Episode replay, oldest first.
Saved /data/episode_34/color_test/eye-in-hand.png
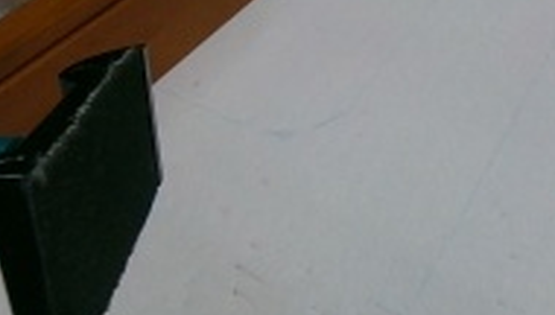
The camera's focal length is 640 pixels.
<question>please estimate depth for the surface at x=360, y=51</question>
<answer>About 33.1 centimeters</answer>
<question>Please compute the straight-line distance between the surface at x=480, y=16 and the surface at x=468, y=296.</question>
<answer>About 17.9 centimeters</answer>
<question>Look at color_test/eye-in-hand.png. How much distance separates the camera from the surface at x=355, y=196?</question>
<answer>About 26.5 centimeters</answer>
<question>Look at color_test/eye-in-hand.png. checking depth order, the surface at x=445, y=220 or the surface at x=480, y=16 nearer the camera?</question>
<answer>The surface at x=445, y=220</answer>
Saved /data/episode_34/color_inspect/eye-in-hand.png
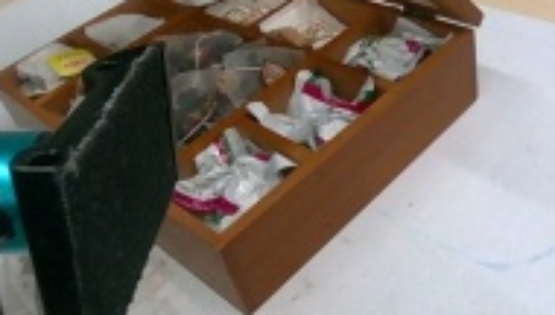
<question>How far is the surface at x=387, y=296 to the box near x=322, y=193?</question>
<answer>About 5.7 centimeters</answer>
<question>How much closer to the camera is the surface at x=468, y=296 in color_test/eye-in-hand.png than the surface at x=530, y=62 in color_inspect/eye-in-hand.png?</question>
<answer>17.3 centimeters</answer>
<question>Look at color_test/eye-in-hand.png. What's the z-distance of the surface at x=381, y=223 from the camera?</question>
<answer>About 25.5 centimeters</answer>
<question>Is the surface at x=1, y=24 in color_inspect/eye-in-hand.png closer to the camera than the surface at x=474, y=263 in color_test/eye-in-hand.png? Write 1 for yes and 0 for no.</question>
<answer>0</answer>
